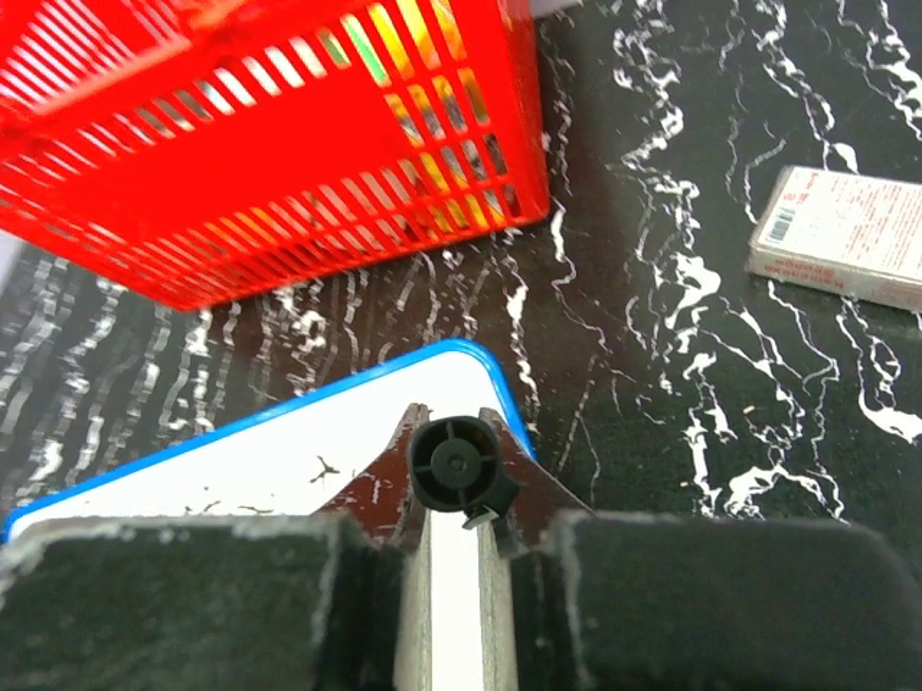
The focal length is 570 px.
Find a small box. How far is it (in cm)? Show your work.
Position in the image: (840, 233)
Opposite edges: (833, 291), (851, 174)
Span in pixels = sqrt((851 - 833)**2 + (291 - 174)**2) = 118 px
True span ~ 7.2 cm
Depth = focal length * true span / span in pixels = 570 * 7.2 / 118 = 34.8 cm
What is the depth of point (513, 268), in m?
0.437
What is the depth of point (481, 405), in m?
0.243
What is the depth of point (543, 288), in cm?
41.8
